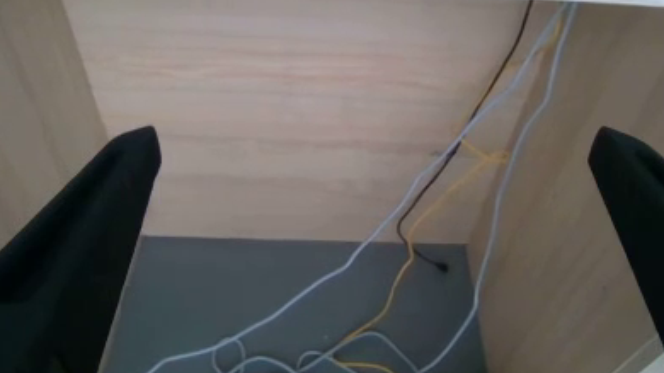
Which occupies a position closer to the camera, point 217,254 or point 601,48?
point 601,48

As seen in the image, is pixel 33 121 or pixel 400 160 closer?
pixel 33 121

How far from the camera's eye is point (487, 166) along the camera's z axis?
114.6 centimetres

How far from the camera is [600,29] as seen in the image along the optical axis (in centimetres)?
77.3

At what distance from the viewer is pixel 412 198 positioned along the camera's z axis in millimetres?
1225

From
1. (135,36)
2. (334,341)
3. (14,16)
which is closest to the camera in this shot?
(14,16)

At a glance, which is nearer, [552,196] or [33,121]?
[33,121]

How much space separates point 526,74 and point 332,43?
0.338m

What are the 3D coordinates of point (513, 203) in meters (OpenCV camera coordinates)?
(0.348, 0.033, 1.068)

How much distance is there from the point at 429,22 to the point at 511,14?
0.424 ft

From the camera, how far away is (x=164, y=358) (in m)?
1.184

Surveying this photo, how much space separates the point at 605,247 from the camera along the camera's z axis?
2.479 feet

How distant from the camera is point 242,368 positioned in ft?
3.864

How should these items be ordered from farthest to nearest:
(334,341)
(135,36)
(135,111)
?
(334,341), (135,111), (135,36)

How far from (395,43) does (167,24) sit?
0.371 metres

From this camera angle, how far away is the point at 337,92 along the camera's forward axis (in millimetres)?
1006

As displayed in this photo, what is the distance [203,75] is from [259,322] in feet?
1.831

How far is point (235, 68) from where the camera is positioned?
37.97 inches

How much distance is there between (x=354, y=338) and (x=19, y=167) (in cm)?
74.3

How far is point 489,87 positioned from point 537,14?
6.42 inches

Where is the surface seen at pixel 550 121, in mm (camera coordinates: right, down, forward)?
(363, -107, 920)

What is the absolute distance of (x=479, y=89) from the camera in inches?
39.24

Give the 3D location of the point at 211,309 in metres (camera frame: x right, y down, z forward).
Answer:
(-0.262, 0.270, 1.250)
